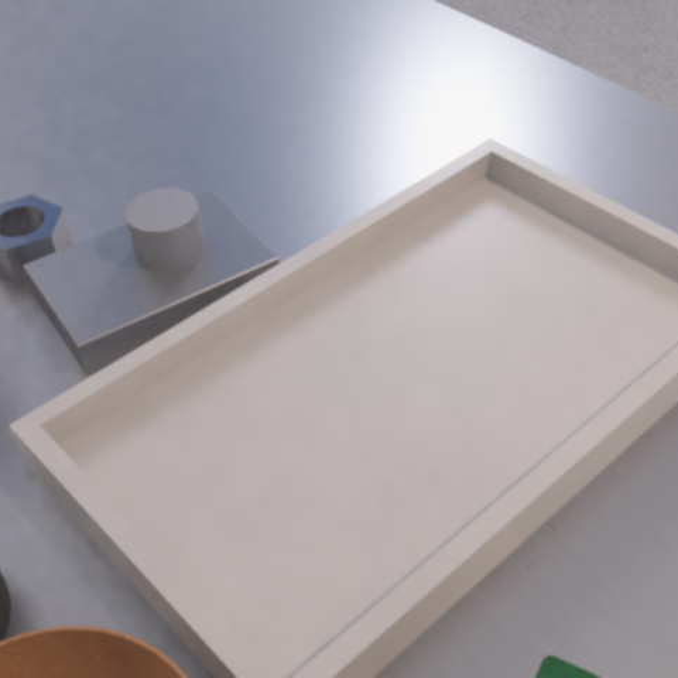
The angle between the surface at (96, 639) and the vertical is 11°.
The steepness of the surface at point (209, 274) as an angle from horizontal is 0°.
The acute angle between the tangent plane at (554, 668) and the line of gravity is 90°.
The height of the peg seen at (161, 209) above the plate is 24 mm.
